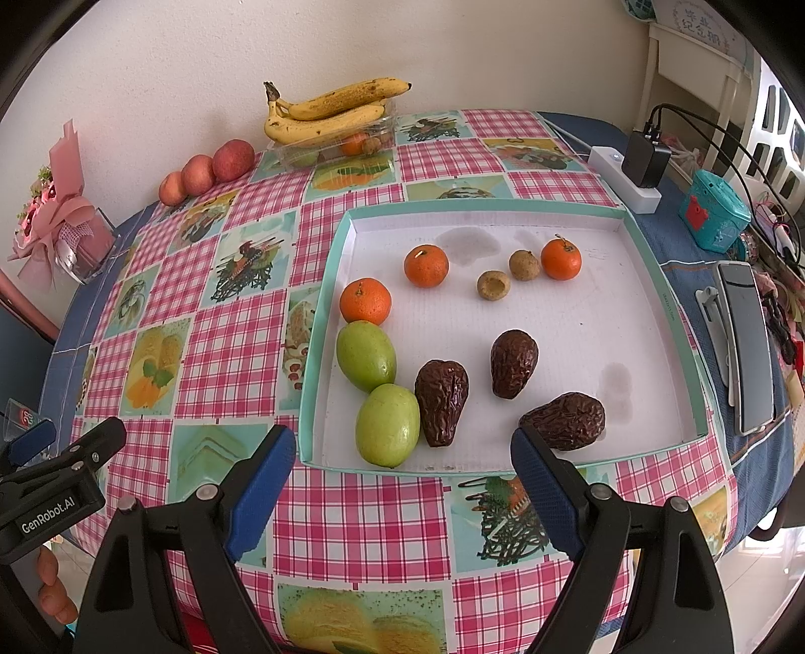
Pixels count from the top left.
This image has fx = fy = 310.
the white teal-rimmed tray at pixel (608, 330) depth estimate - 21.4 centimetres.
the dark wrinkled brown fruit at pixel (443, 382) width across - 2.9 centimetres.
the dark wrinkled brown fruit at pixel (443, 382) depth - 18.9 centimetres.
